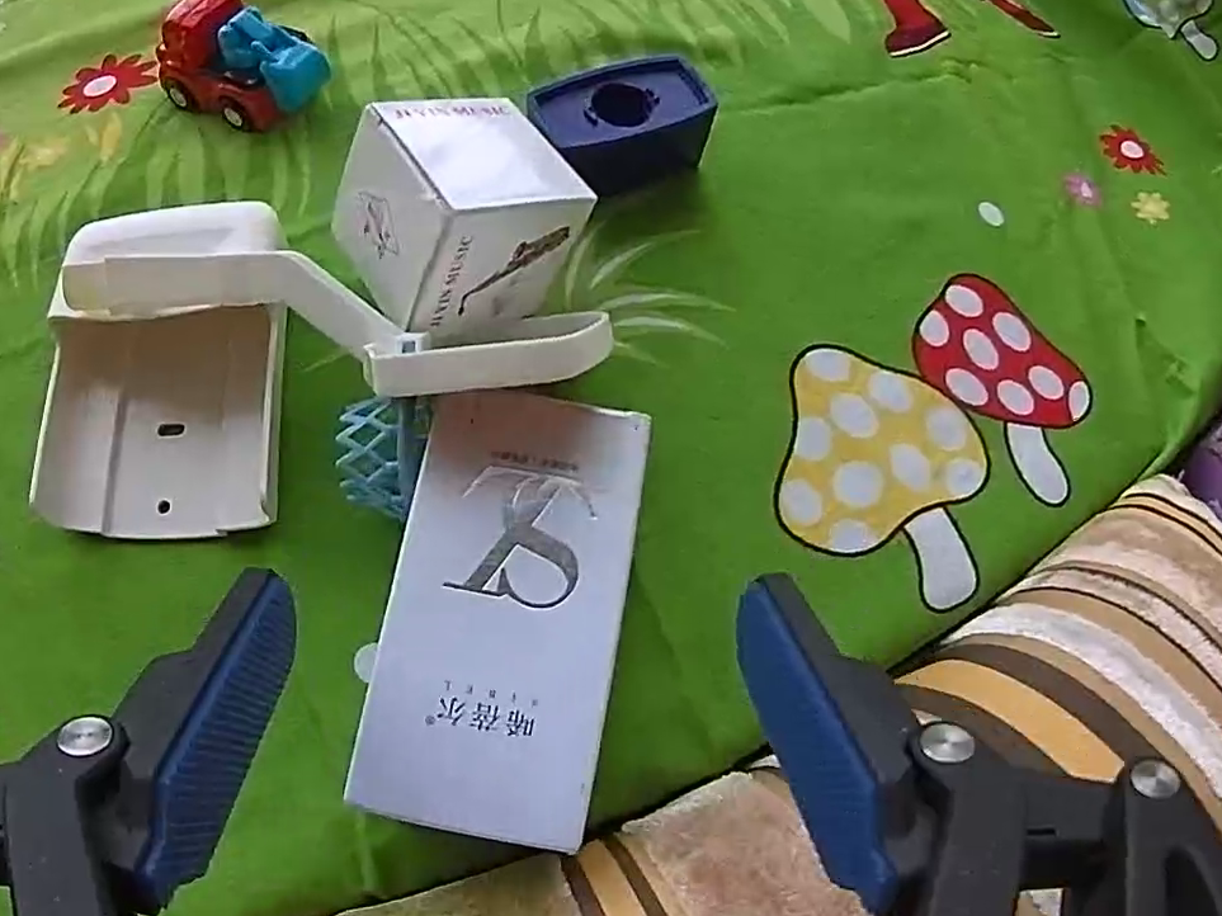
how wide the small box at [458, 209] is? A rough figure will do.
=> Approximately 6 centimetres.
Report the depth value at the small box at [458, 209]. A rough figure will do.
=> Roughly 15 centimetres.
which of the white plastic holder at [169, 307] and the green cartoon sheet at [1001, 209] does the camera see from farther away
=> Probably the green cartoon sheet.
